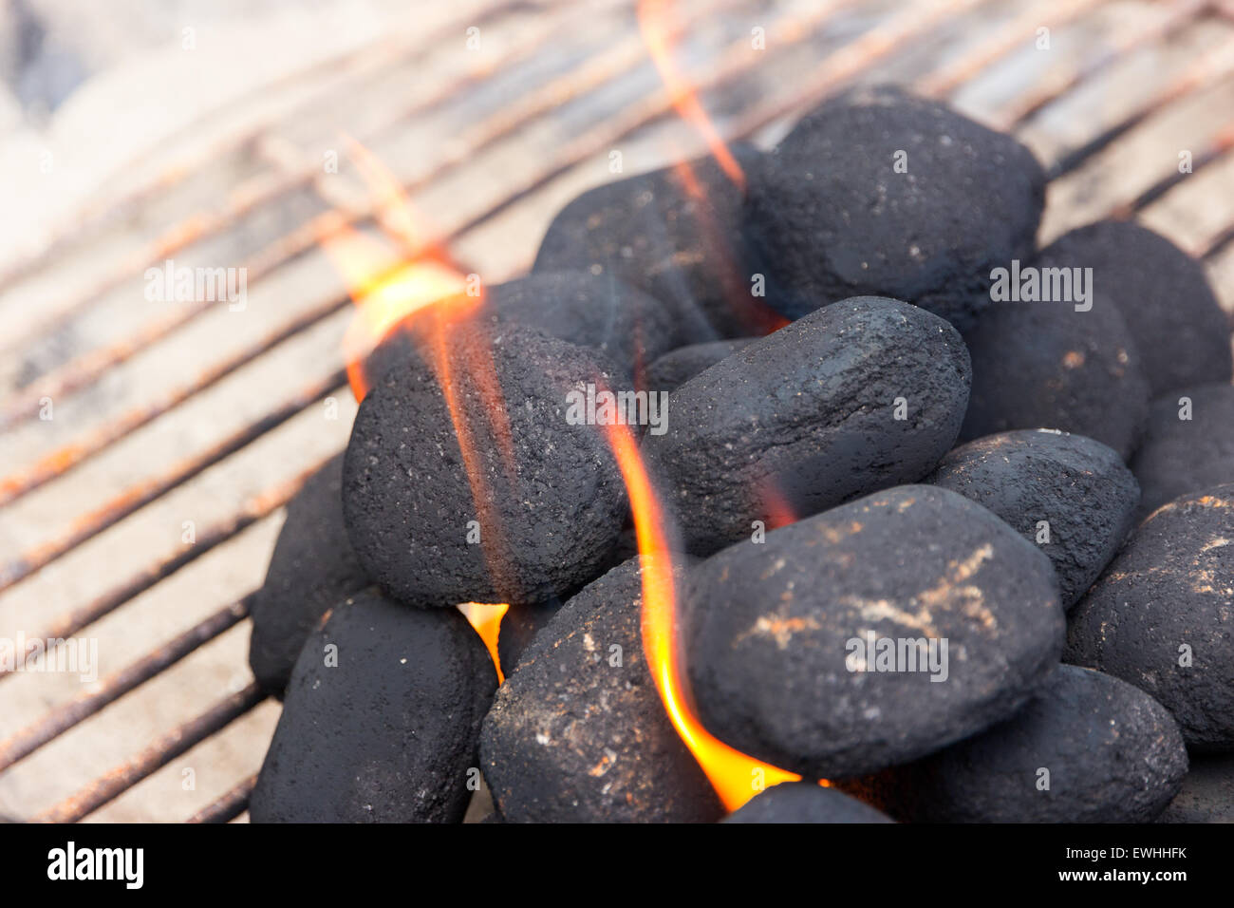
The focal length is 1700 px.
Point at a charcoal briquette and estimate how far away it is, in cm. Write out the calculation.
Position in the image: (870, 633)
Opposite edges: (689, 671), (1056, 590)
Apparent span = √((1056 − 689)² + (671 − 590)²) = 376 px
Physical span ≈ 5.7 cm
Distance = focal length × physical span / apparent span = 1700 × 5.7 / 376 = 25.8 cm
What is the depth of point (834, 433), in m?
0.283
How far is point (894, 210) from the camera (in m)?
0.325
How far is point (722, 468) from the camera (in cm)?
28.7
